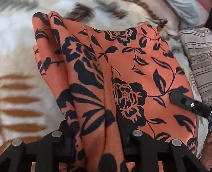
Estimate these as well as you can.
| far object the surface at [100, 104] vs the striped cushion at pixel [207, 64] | The striped cushion at pixel [207, 64]. |
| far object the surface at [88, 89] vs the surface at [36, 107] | The surface at [36, 107]. |
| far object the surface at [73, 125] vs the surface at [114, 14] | The surface at [114, 14]. |
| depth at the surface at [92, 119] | 8.3 centimeters. |
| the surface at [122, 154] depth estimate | 7.3 centimeters. |
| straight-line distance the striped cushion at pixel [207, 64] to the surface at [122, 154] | 81.0 centimeters. |
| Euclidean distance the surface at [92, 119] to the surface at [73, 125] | 1.4 centimeters. |
